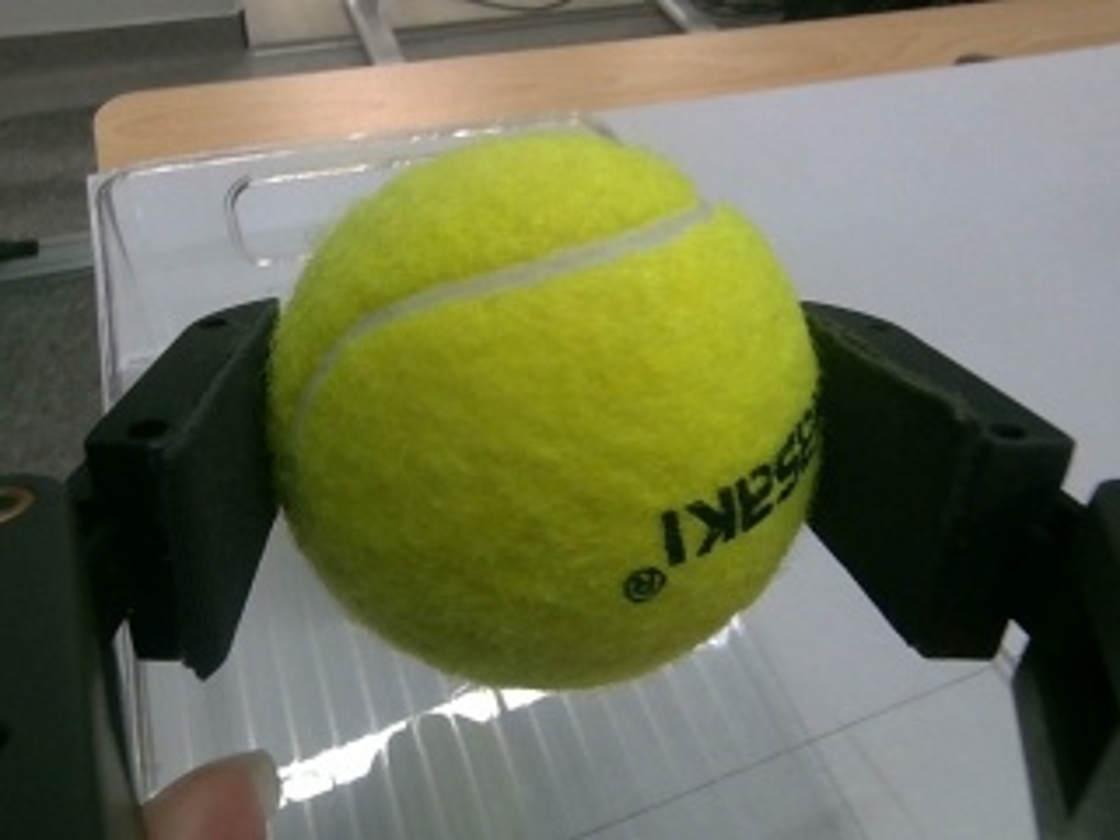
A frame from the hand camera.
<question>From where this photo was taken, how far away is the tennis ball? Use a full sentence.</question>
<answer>The camera is separated from the tennis ball by 0.077 meters.</answer>
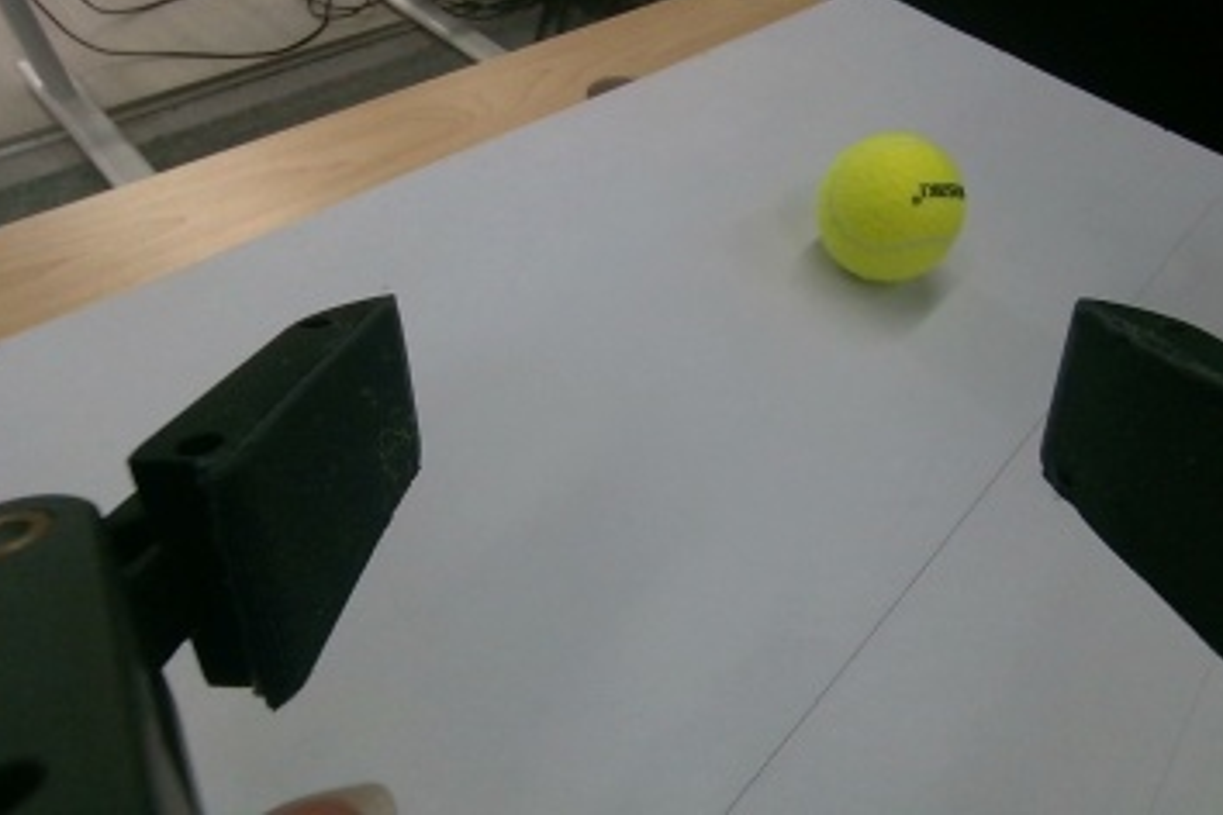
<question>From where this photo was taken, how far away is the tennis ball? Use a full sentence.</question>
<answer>The camera is separated from the tennis ball by 0.316 meters.</answer>
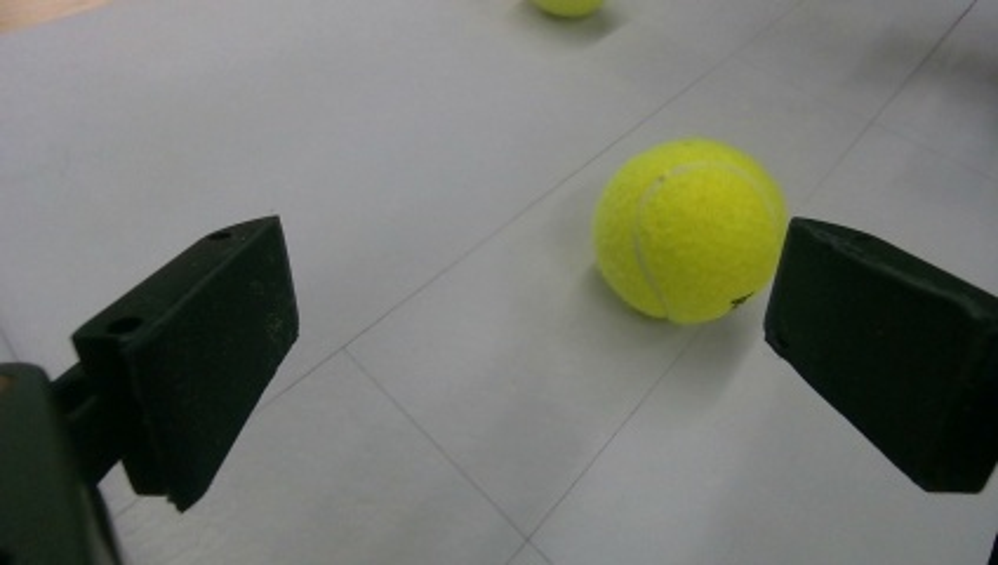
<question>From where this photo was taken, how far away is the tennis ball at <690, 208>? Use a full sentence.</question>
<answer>The camera is separated from the tennis ball at <690, 208> by 0.158 meters.</answer>
